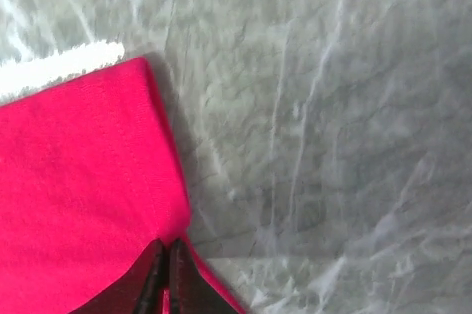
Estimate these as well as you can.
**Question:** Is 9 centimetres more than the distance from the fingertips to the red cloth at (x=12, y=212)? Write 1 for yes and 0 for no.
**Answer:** 1

